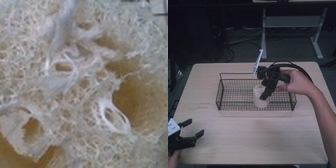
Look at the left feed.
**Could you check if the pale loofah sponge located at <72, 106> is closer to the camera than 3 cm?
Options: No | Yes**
No

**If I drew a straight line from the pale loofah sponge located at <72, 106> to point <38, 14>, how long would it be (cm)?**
1.9 cm

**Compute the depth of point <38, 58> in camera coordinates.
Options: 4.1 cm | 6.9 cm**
6.9 cm

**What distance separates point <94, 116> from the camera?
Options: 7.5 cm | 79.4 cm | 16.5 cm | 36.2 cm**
7.5 cm

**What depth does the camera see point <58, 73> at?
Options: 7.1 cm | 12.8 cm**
7.1 cm

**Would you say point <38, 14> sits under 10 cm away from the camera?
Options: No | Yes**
Yes

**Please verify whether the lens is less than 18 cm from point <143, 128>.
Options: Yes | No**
Yes

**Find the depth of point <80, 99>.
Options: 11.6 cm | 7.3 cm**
7.3 cm

